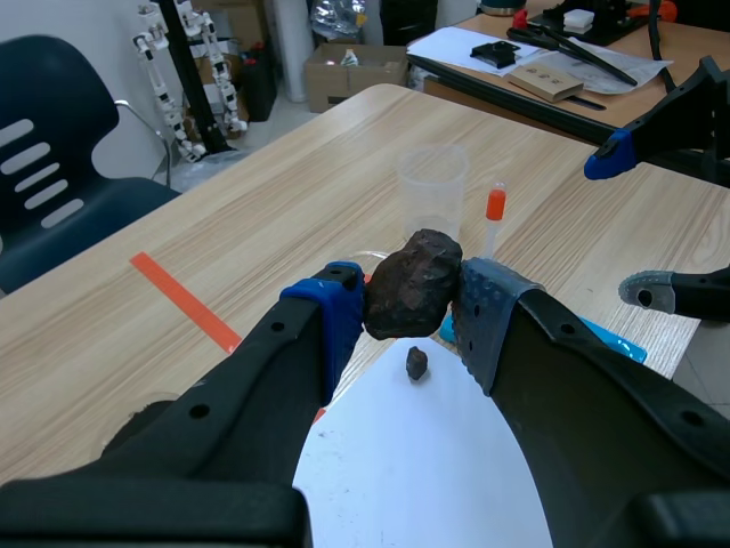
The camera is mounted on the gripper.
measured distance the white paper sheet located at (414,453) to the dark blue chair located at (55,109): 42.0 inches
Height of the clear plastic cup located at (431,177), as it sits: 3.6 inches
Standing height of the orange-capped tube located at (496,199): 6.0 inches
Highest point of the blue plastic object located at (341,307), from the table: 10.3 inches
